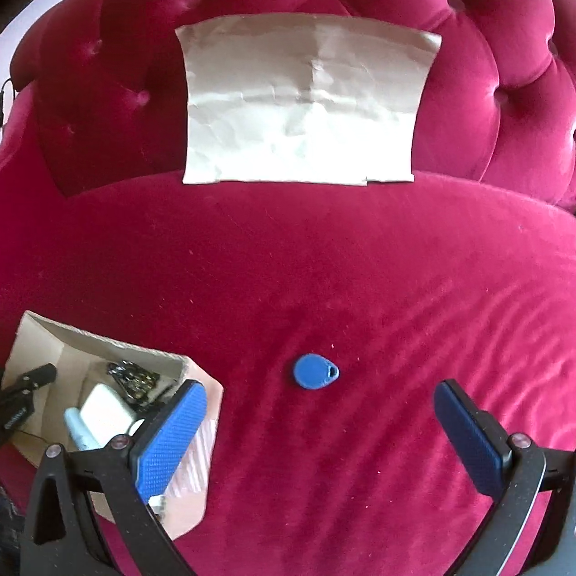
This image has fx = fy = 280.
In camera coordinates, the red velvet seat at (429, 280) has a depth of 10 inches.
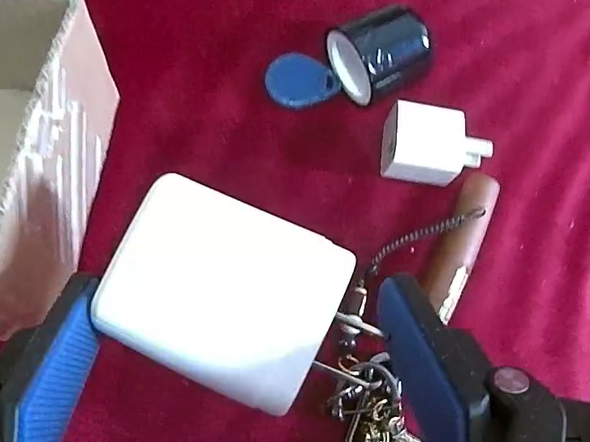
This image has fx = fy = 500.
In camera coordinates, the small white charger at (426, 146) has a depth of 7 inches.
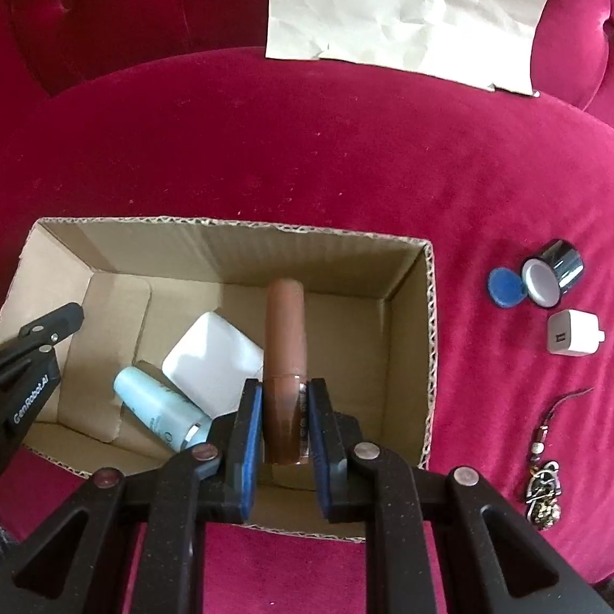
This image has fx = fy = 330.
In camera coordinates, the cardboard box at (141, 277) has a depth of 8 inches.
